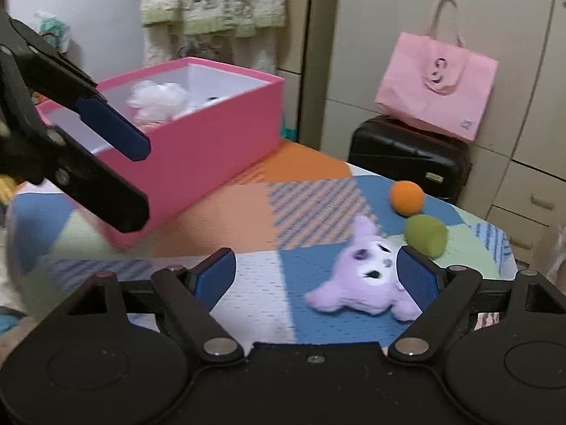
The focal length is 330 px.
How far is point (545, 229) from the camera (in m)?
0.961
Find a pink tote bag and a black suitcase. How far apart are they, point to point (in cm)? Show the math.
Pink tote bag: pixel (434, 85), depth ≈ 86.5 cm
Black suitcase: pixel (386, 147), depth ≈ 91.5 cm
Offset across the image ≈ 22.9 cm
Depth offset = 91.5 - 86.5 = 5.0 cm
Distance = √(offset across the image² + depth offset²) = √(22.9² + 5.0²) = 23.4 cm
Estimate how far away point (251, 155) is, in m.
0.427
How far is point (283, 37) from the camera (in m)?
1.290
